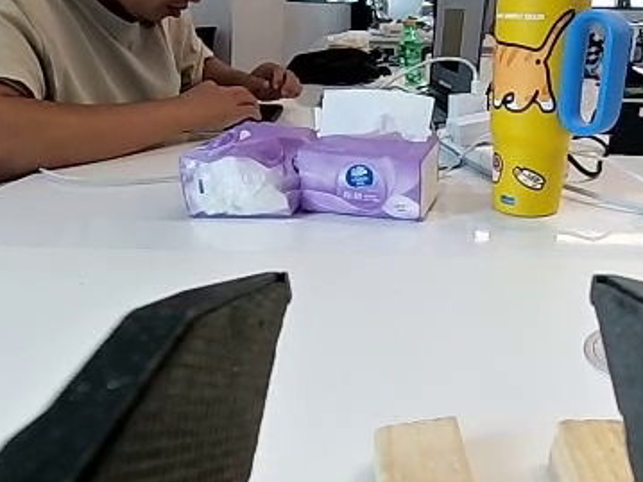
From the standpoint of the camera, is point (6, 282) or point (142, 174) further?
point (142, 174)

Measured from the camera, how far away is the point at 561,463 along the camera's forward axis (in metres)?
0.192

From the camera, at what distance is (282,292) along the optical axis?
9.7cm

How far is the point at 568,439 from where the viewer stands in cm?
19.3

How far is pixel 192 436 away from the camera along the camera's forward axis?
2.82 inches

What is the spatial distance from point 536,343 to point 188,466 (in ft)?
0.877

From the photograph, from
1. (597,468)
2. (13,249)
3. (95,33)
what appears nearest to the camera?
(597,468)

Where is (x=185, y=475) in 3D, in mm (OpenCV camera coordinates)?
(-16, 29, 70)

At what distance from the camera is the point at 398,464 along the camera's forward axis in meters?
0.201

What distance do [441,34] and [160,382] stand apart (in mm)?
1032

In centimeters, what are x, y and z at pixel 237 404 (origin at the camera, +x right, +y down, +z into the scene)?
(-1.2, 2.4, 8.3)

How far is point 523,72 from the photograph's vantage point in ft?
1.453

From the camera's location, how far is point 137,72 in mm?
931

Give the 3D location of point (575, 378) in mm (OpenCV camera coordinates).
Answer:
(132, 73, 263)

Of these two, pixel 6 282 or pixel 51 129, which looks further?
pixel 51 129

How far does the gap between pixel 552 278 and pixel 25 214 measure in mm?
468

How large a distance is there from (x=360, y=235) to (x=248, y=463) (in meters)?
0.387

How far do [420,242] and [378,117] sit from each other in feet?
0.462

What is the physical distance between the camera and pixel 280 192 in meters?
0.511

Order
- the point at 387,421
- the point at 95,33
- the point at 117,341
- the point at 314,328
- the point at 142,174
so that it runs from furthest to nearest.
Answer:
the point at 95,33, the point at 142,174, the point at 314,328, the point at 387,421, the point at 117,341

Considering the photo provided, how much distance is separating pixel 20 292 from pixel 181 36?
2.474 feet

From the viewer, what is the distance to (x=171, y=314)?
76mm
